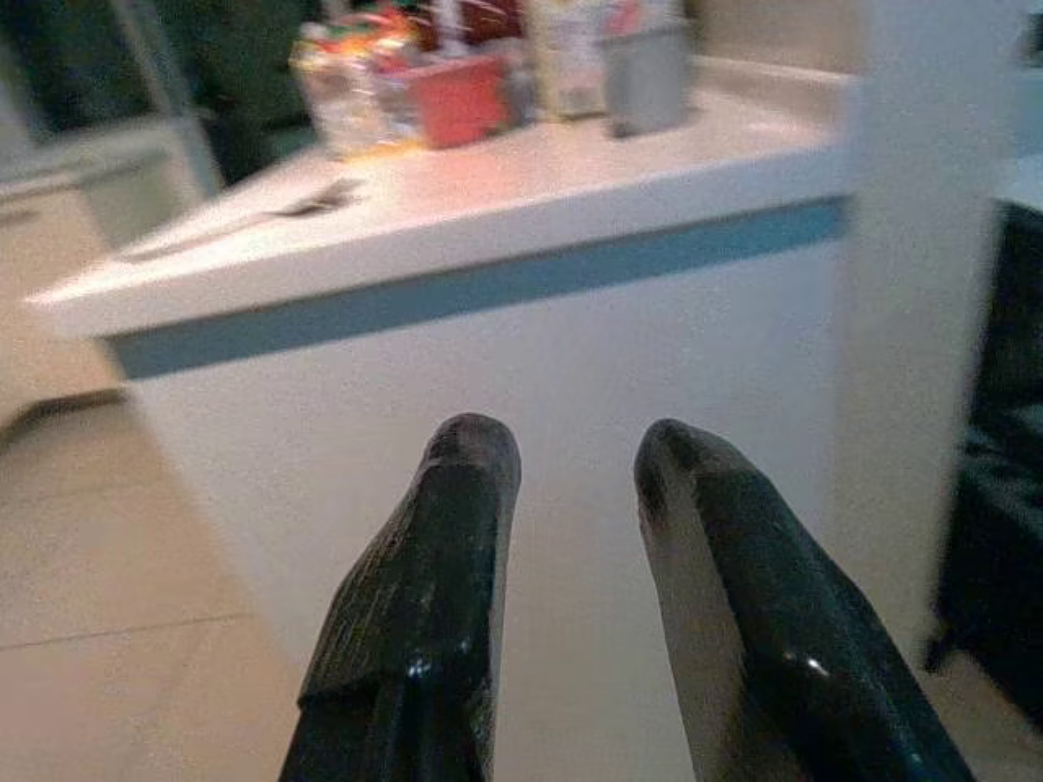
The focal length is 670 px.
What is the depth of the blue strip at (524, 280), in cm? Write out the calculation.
True size ≈ 50.0 cm
Opposite edges: (119, 359), (840, 219)
Size in the image = √((840 − 119)² + (359 − 219)²) = 734 px
Distance = focal length × true size ÷ size in the image = 670 × 50.0 ÷ 734 = 45.6 cm
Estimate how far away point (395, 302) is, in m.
0.451
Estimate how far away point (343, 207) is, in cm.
52.4
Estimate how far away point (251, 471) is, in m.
0.523
